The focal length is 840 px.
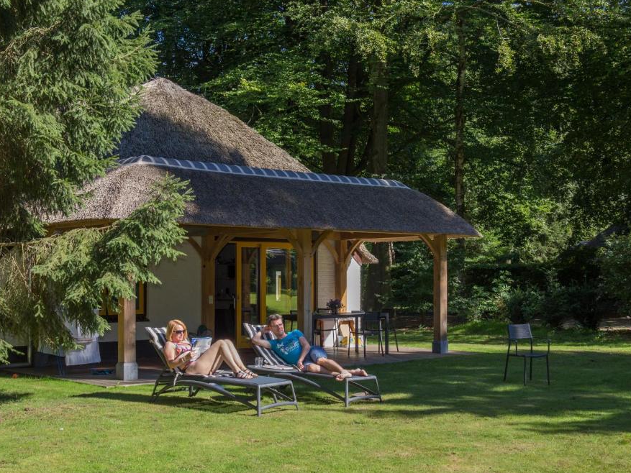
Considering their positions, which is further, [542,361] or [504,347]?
[504,347]

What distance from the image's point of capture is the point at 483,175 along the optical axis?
27.9 meters

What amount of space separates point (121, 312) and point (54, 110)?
3.16 meters

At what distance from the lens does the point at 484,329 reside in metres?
22.3

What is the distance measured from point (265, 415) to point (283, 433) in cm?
105

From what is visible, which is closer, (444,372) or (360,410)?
(360,410)

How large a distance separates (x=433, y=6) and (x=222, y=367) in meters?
12.3

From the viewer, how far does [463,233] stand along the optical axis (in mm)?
16118

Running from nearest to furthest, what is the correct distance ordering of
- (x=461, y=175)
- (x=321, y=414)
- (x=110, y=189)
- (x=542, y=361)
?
1. (x=321, y=414)
2. (x=110, y=189)
3. (x=542, y=361)
4. (x=461, y=175)

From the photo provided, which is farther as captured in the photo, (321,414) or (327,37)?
(327,37)

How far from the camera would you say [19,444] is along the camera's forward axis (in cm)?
739

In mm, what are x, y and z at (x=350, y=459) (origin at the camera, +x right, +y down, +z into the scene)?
(280, 1808, 6827)

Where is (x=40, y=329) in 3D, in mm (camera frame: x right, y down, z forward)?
(-3261, 1106, 10067)

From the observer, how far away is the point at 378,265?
25.0m

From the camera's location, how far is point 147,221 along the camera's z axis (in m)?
9.35

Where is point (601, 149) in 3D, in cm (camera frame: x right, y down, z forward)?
(863, -264, 2536)

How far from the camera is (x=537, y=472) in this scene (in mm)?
6351

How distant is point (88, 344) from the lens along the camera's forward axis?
14284 millimetres

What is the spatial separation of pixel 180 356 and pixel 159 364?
15.3 feet

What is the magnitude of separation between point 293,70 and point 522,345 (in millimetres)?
10472

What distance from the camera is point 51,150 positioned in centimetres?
954

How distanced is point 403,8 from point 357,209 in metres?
8.12

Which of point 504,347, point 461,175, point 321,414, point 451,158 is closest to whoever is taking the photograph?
point 321,414
